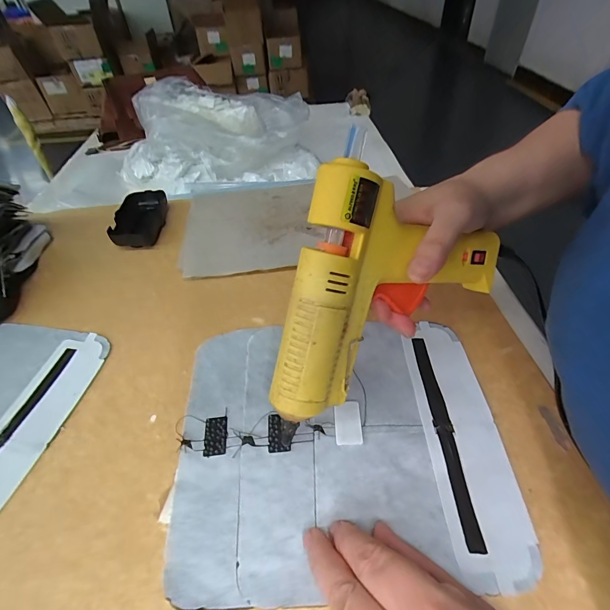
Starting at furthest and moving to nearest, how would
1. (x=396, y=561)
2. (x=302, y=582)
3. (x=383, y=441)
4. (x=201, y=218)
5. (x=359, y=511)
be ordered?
(x=201, y=218), (x=383, y=441), (x=359, y=511), (x=302, y=582), (x=396, y=561)

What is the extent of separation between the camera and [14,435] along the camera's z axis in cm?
26.5

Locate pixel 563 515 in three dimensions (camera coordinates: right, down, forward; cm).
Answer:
(16.0, 13.0, 21.4)

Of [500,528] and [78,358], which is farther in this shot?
[78,358]

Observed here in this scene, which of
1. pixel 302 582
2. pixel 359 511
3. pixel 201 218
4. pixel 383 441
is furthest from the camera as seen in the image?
pixel 201 218

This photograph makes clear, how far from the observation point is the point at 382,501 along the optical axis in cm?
22.1

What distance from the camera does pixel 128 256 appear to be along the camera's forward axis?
41.4 centimetres

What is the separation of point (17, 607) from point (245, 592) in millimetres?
129

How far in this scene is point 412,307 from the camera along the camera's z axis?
0.26 metres

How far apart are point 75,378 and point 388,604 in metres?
0.28

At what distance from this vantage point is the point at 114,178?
718 millimetres

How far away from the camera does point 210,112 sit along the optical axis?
26.17 inches

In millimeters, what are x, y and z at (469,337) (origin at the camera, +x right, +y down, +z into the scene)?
(148, 30, 312)

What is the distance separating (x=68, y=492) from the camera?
239 millimetres

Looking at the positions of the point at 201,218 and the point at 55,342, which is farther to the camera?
the point at 201,218

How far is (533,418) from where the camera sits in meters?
0.26

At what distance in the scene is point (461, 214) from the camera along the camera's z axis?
0.751 ft

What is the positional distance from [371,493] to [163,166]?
1.876 ft

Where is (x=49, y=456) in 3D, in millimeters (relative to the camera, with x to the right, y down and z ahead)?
(-188, 111, 255)

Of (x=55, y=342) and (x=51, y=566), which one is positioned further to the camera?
(x=55, y=342)

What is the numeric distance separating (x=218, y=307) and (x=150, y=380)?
0.09m

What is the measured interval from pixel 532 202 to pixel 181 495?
36.5 centimetres

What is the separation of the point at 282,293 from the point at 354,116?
0.77m
